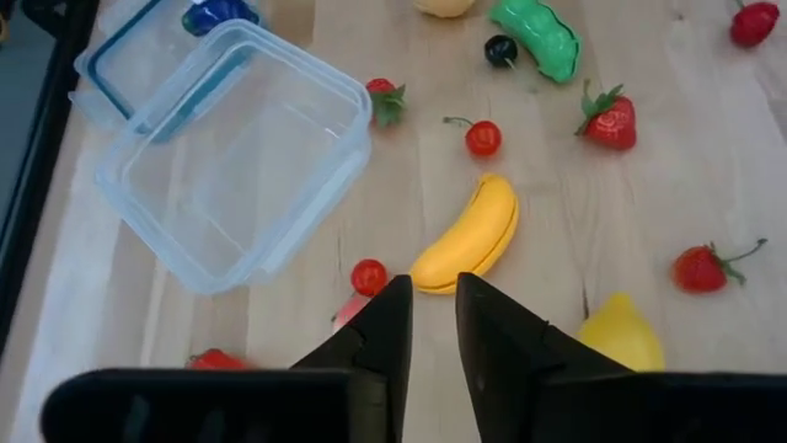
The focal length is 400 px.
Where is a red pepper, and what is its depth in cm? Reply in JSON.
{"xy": [747, 32], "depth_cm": 26.8}
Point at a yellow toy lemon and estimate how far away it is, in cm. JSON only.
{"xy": [616, 331], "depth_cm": 20.6}
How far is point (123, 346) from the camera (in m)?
0.31
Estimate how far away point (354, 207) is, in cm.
30.7
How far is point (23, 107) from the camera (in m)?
0.45
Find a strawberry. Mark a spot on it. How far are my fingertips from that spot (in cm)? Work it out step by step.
Where the fingertips would meet: pixel (434, 295), depth ≈ 11.0 cm
Strawberry: pixel (608, 128), depth ≈ 25.7 cm
Ahead = object depth - fingertip depth = 25.7 - 11.0 = 14.7 cm
Right of the fingertips ≈ 12.7 cm
Down from the fingertips ≈ -8.2 cm
Straight-line distance = sqrt(ahead^2 + right^2 + down^2) = sqrt(14.7^2 + 12.7^2 + (-8.2)^2) = 21.1 cm
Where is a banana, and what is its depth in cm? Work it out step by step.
Location: (469, 247)
Opposite edges: (431, 292), (512, 189)
Size in the image = sqrt((512 - 431)^2 + (292 - 189)^2) = 131 px
Physical size ≈ 8.4 cm
Depth = focal length * physical size / size in the image = 400 * 8.4 / 131 = 25.6 cm
